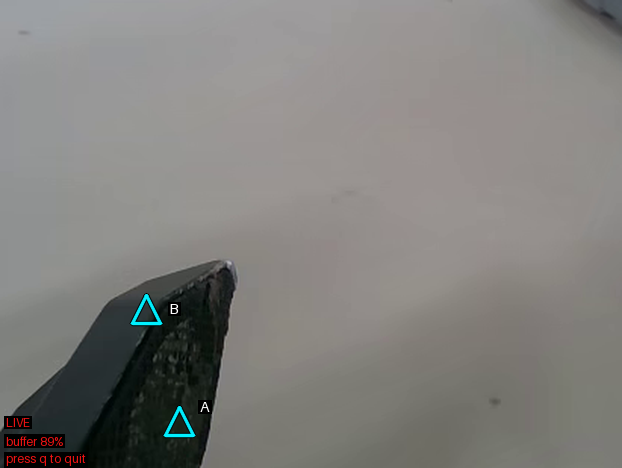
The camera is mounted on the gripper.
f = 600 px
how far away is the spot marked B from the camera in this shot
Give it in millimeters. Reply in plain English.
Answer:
76 mm.
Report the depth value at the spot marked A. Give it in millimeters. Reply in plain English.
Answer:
Roughly 78 mm from the viewpoint.
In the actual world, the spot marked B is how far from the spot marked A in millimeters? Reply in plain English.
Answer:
About 15 mm.
